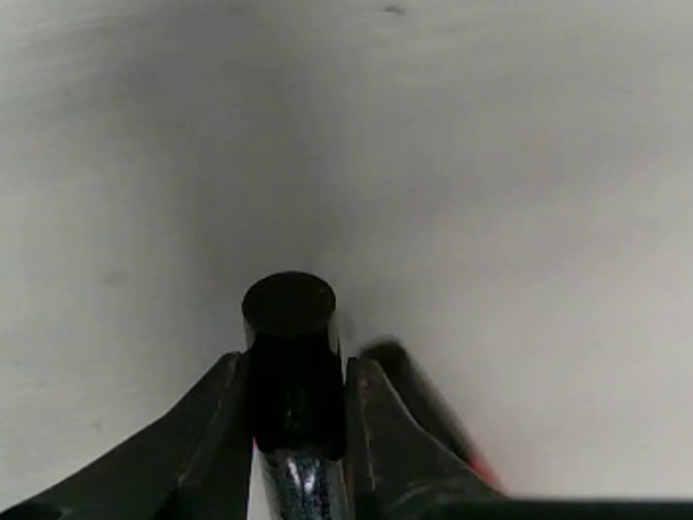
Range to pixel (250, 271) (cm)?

15.1 cm

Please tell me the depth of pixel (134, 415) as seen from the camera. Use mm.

172 mm

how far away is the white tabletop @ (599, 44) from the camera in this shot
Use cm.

13.2 cm

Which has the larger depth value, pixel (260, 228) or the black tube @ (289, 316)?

pixel (260, 228)

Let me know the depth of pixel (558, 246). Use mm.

159 mm

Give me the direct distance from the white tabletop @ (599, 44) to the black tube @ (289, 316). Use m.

0.070 m

